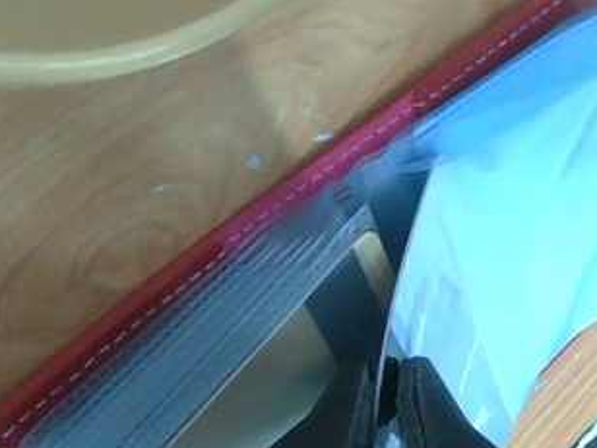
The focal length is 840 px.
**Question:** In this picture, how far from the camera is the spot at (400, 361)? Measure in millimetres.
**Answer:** 137 mm

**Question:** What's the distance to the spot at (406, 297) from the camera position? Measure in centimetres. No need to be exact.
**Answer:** 16 cm

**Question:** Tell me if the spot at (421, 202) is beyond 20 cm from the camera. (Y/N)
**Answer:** N

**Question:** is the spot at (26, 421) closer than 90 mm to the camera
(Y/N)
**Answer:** N

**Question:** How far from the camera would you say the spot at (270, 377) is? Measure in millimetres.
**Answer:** 152 mm

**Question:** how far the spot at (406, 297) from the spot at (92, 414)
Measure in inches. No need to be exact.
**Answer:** 2 in

